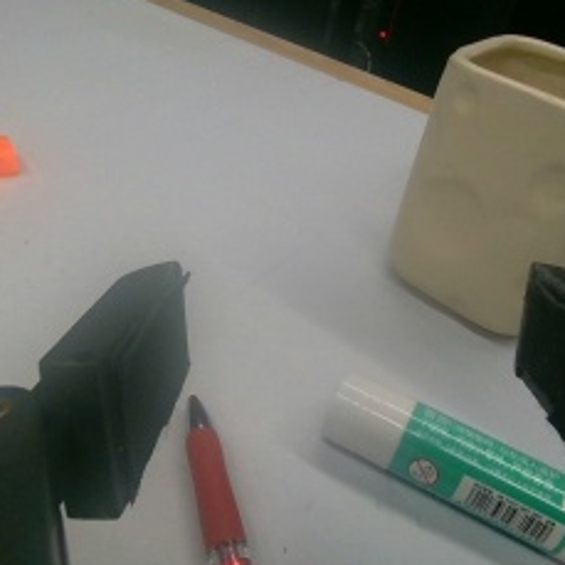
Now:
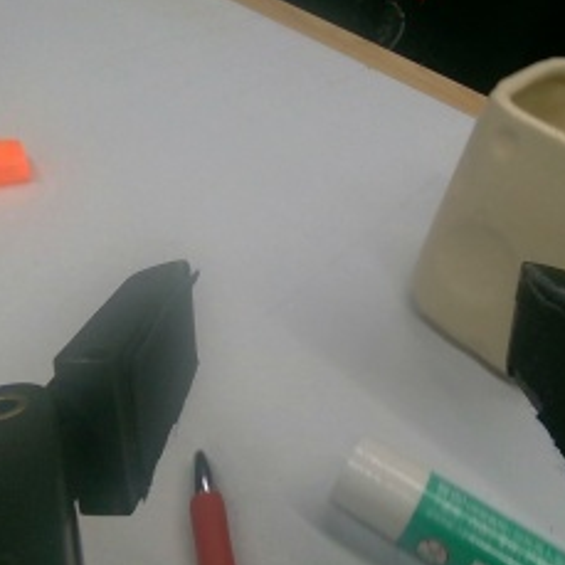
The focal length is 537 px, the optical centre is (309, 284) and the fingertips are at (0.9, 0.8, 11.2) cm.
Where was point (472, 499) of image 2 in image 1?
[457, 422]
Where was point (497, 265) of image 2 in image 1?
[468, 218]
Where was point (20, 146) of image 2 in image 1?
[9, 142]
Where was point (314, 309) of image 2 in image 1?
[298, 278]
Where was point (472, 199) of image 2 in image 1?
[441, 155]
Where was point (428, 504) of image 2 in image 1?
[415, 427]
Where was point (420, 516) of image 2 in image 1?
[409, 438]
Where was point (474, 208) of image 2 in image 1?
[445, 164]
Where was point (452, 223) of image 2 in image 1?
[425, 181]
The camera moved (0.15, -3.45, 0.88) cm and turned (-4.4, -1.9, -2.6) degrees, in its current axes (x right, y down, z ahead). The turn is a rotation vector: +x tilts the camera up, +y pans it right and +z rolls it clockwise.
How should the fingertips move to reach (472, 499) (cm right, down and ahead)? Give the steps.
Same point in image 1: (457, 422)
Lens distortion: small
Without the rotation = (457, 422) rotated by (4.4, 1.9, 2.6) degrees = (468, 387)
Disparity in y = 387 − 499 = -112 px
Pixels from centre = 387 − 284 = 103 px
Depth = (focal length × move down − pixels from centre × move ahead) ÷ disparity = (537 × (-3.45) − 103 × 0.88) ÷ (-112) = (-1852.65 − 90.64) ÷ (-112) = -1943.29 ÷ (-112) = 17.4 cm
Right of the camera = (x − centre x) × depth ÷ focal length = (472 − 309) × 17.4 ÷ 537 = 5.3 cm
Down from the camera = (y − centre y) × depth ÷ focal length = (499 − 284) × 17.4 ÷ 537 = 7.0 cm
Offset = (right, down, depth) − fingertips = (5.3, 7.0, 17.4) − (0.9, 0.8, 11.2) = (4.4, 6.2, 6.2) cm
Between the fingers? no
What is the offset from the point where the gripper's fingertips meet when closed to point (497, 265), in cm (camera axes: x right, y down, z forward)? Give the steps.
Same point in image 1: (468, 218)
Lens distortion: small
Without the rotation = (468, 218) rotated by (4.4, 1.9, 2.6) degrees = (493, 183)
Disparity in y = 183 − 265 = -82 px
Pixels from centre = 183 − 284 = -101 px
Depth = (focal length × move down − pixels from centre × move ahead) ÷ disparity = (537 × (-3.45) − (-101) × 0.88) ÷ (-82) = (-1852.65 − (-88.88)) ÷ (-82) = -1763.77 ÷ (-82) = 21.5 cm
Right of the camera = (x − centre x) × depth ÷ focal length = (497 − 309) × 21.5 ÷ 537 = 7.5 cm
Down from the camera = (y − centre y) × depth ÷ focal length = (265 − 284) × 21.5 ÷ 537 = -0.8 cm
Offset = (right, down, depth) − fingertips = (7.5, -0.8, 21.5) − (0.9, 0.8, 11.2) = (6.6, -1.6, 10.3) cm
Between the fingers? no
